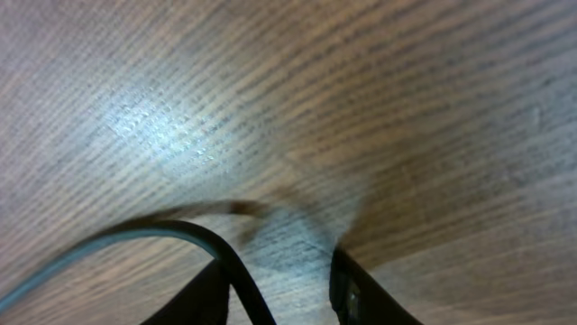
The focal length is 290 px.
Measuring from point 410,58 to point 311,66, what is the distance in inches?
0.92

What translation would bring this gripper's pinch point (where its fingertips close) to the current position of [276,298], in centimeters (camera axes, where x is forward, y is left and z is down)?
(1.4, 0.3, 1.6)

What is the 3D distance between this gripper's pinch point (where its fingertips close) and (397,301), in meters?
0.039

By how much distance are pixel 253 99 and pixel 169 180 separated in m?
0.041

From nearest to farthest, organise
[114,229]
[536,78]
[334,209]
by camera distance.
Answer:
[536,78], [334,209], [114,229]

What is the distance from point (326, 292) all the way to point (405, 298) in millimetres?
26

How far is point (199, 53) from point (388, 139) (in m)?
0.055

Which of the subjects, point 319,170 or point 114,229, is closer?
point 319,170

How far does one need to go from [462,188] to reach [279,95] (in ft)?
0.179

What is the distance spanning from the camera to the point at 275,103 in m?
0.079

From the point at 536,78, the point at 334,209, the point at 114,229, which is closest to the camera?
the point at 536,78

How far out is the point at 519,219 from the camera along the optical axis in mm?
78

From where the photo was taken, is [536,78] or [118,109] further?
[118,109]

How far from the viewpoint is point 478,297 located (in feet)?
0.295

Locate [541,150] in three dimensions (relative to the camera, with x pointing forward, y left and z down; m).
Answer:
(0.070, -0.062, -0.003)

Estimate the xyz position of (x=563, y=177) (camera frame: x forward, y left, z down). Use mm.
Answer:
(71, -68, 4)

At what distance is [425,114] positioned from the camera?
7.2 centimetres

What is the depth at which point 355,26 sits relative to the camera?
6.8cm

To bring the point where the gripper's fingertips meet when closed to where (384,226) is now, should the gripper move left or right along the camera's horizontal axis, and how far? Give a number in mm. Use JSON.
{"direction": "right", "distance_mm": 30}

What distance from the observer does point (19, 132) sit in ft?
0.338

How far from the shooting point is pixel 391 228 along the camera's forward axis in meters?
0.087

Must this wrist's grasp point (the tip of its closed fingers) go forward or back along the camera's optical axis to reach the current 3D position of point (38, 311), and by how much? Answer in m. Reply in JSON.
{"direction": "forward", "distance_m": 0.054}

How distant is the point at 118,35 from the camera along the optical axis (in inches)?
3.19

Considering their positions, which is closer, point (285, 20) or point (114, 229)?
point (285, 20)

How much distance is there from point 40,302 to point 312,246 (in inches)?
5.83

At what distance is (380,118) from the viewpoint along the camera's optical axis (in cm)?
7.5

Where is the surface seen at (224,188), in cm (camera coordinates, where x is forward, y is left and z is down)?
(9.4, 1.9, 0.8)
